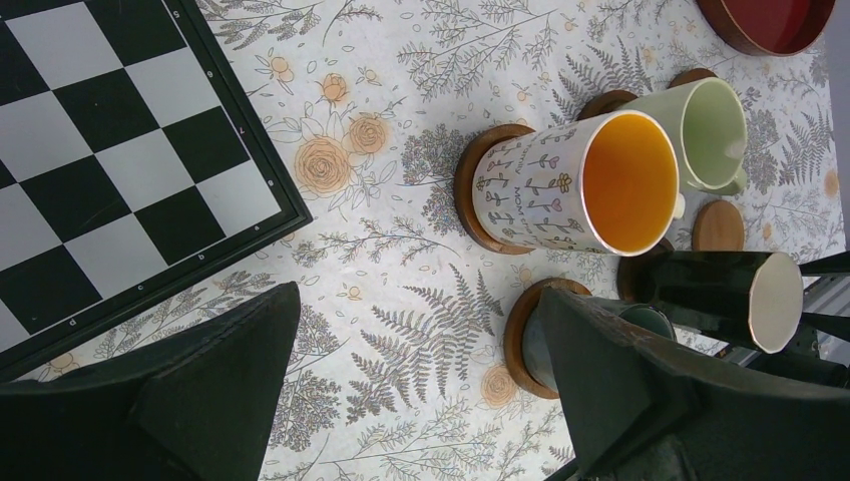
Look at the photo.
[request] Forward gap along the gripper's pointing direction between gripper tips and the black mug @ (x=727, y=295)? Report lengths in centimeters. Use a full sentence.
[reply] To be level with the black mug @ (x=727, y=295), the gripper must still advance 11.3 cm.
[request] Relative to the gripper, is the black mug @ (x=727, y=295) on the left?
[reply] Nope.
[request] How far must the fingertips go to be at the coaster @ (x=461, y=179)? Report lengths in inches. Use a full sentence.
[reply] The gap between the jaw tips and the coaster @ (x=461, y=179) is about 8.1 in.
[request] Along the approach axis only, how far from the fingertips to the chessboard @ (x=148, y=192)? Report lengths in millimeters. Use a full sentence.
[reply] The axial distance from the jaws to the chessboard @ (x=148, y=192) is 95 mm.
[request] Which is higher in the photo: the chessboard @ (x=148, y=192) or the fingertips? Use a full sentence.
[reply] The chessboard @ (x=148, y=192) is higher in the photo.
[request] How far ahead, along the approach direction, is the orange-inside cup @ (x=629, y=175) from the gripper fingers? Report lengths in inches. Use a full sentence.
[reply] Along the gripper's pointing direction, the orange-inside cup @ (x=629, y=175) lies ahead of the fingertips by 5.7 in.
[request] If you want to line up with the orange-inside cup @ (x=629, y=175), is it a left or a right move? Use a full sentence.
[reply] To grasp the orange-inside cup @ (x=629, y=175), the jaws have to slide right.
